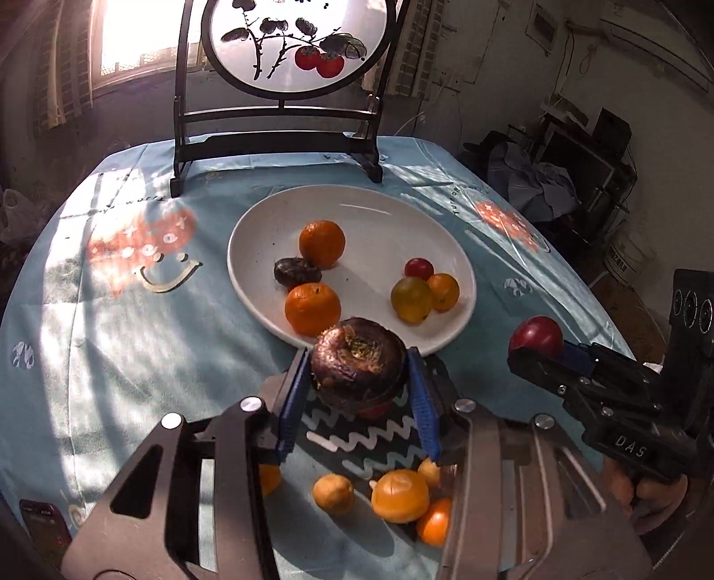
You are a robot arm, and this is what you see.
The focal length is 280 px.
farther object (pixel [499, 271] | pixel [528, 162]): pixel [528, 162]
pixel [294, 481] camera distance: 14.9 centimeters
true distance pixel [499, 271] to pixel [528, 162]: 112.8 centimeters
less depth (pixel [465, 428] vs pixel [421, 338]): pixel [465, 428]
straight-line distance pixel [528, 162] to pixel [421, 338]: 131.5 centimeters
pixel [528, 162] z-depth: 105.9 centimeters
lens-to-pixel [285, 72] distance: 33.3 centimeters
direct distance pixel [465, 428]–pixel [285, 72]: 48.5 centimeters
